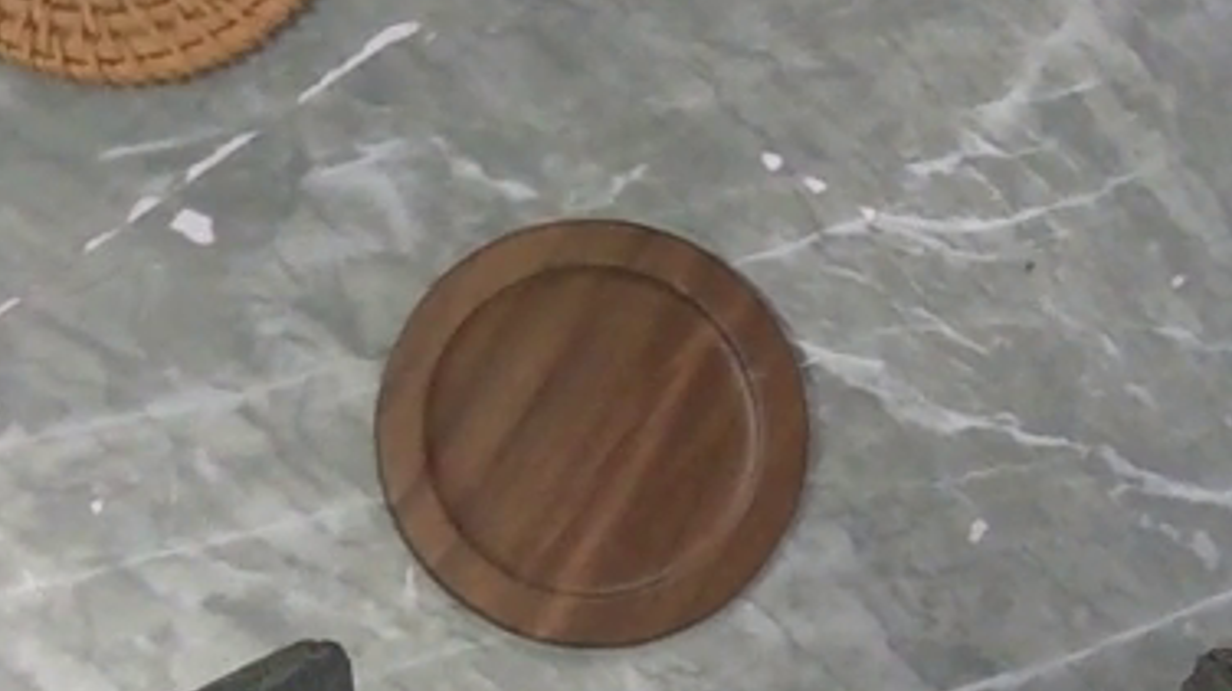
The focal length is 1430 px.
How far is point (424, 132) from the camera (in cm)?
30.0
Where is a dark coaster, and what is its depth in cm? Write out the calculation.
Pixel: (594, 420)
Endpoints: (378, 433), (807, 433)
Size in the image = 807 - 378 = 429 px
Real size ~ 8.9 cm
Depth = focal length * real size / size in the image = 1430 * 8.9 / 429 = 29.7 cm
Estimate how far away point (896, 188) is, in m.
0.318
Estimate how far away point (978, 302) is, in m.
0.321
